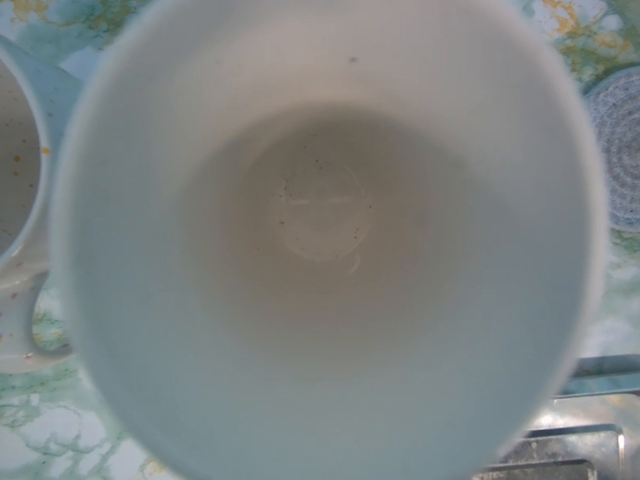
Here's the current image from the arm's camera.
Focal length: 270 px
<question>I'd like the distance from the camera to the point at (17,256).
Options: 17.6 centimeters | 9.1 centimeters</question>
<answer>9.1 centimeters</answer>
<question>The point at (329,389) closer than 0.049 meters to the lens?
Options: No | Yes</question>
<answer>No</answer>
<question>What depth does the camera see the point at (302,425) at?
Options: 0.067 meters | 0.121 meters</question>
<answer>0.067 meters</answer>
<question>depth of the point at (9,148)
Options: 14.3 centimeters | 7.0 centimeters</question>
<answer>14.3 centimeters</answer>
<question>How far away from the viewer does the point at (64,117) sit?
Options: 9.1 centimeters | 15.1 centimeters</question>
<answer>9.1 centimeters</answer>
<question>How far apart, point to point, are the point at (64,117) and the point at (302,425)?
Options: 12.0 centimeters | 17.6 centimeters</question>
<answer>12.0 centimeters</answer>
